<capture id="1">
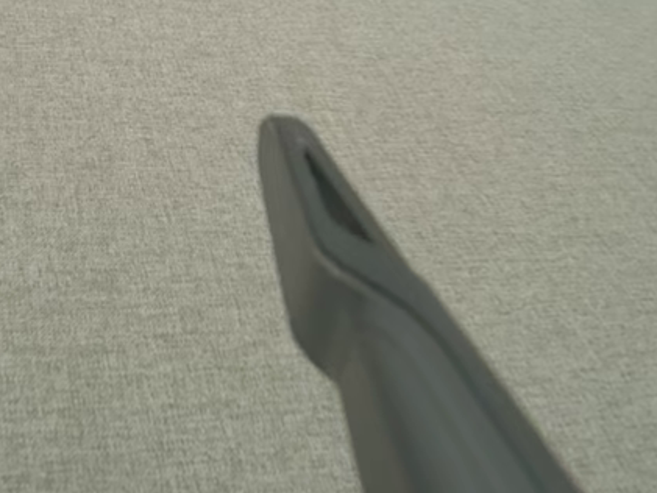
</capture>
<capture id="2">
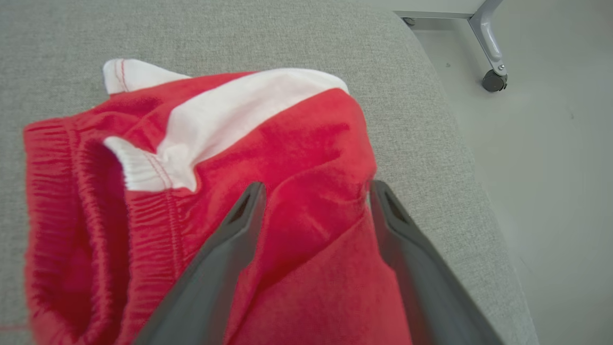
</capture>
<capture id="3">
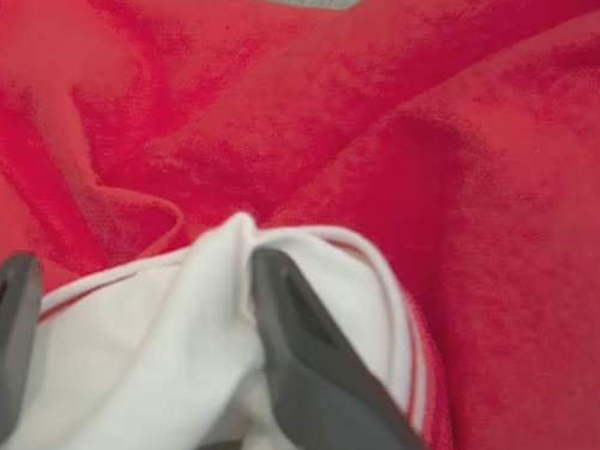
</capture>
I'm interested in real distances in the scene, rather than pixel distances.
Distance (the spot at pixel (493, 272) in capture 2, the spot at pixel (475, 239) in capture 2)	2.4 centimeters
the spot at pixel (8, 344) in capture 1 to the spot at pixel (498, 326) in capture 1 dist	13.9 centimeters
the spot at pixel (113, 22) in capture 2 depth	15.1 centimeters
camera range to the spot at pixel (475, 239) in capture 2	18.3 centimeters
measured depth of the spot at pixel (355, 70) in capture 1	30.5 centimeters
